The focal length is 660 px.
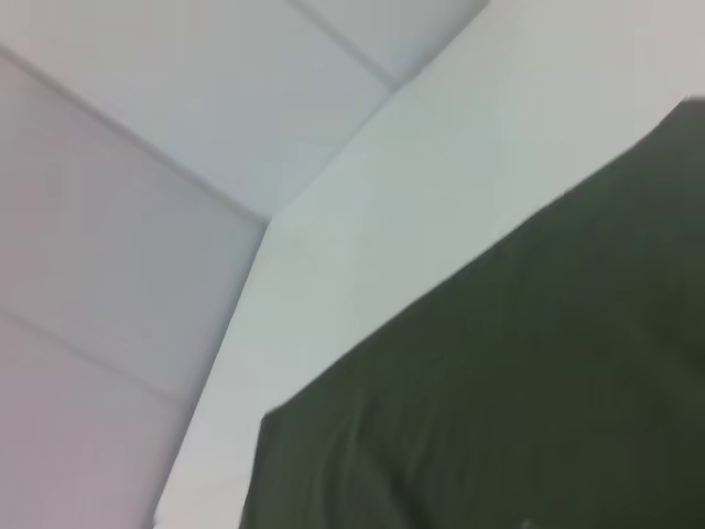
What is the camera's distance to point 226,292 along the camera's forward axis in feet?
3.686

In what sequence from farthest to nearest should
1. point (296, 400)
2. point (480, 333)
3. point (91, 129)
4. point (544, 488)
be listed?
1. point (91, 129)
2. point (296, 400)
3. point (480, 333)
4. point (544, 488)

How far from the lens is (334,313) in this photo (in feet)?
2.402

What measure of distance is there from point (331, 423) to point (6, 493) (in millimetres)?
474

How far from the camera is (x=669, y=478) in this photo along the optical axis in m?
0.287

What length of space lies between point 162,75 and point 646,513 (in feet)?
3.078

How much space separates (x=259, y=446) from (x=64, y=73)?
697 millimetres

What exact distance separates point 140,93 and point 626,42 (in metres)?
0.771

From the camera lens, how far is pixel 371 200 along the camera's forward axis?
0.834 meters

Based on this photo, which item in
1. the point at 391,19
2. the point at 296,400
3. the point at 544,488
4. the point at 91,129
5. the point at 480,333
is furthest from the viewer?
the point at 91,129

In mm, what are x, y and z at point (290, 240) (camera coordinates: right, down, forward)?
(-109, -40, 1056)

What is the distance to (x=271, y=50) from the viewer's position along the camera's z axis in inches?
38.12

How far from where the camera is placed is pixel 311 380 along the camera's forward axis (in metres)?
0.679

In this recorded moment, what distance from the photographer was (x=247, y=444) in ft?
2.428

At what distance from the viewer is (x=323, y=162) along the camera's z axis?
3.634 feet

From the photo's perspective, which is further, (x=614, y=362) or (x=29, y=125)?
(x=29, y=125)

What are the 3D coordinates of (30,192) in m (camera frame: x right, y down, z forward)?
(-0.478, -0.107, 0.980)

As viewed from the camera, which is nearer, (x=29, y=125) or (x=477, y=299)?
(x=477, y=299)

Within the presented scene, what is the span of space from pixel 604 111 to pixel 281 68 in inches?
23.63

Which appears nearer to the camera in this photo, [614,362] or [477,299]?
[614,362]

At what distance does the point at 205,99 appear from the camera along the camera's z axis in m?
1.046

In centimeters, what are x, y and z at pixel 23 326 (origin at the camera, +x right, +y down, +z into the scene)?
(-44.7, 8.1, 89.8)

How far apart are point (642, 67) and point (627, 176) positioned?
10.8 cm
